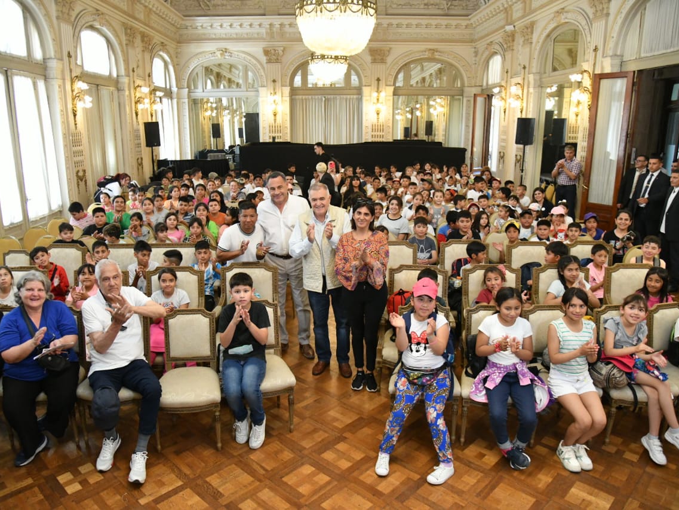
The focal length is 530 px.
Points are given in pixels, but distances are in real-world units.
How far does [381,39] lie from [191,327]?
15611 mm

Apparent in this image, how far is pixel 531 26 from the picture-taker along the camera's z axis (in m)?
12.3

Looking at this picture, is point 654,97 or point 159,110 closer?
point 654,97

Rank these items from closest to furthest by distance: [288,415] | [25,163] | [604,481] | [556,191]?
[604,481]
[288,415]
[25,163]
[556,191]

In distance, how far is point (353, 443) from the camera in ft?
12.2

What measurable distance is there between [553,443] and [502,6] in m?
13.2

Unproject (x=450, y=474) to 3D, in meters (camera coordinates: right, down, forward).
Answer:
(0.69, 1.37, 3.35)

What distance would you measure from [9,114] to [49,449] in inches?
264

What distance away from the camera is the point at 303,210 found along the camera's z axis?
4778 millimetres

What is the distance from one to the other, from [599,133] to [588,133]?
0.64 feet

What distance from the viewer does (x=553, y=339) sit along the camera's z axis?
361cm

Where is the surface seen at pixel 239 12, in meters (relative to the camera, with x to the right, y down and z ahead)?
(-3.26, -7.85, 17.20)

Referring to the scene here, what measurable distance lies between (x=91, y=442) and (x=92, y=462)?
249mm

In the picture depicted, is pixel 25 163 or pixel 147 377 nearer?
pixel 147 377

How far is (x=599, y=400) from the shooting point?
3.57 meters

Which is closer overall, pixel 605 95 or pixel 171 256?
pixel 171 256

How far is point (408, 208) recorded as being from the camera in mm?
7852

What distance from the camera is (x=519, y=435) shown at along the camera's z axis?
11.6ft

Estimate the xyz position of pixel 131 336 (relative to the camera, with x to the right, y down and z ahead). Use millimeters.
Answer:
(-1405, 549, 3558)

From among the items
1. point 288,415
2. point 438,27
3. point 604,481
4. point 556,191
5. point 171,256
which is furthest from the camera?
point 438,27

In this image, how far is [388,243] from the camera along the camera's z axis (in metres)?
5.09

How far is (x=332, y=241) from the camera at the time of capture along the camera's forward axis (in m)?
4.27

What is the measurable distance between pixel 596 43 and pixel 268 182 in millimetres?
7713
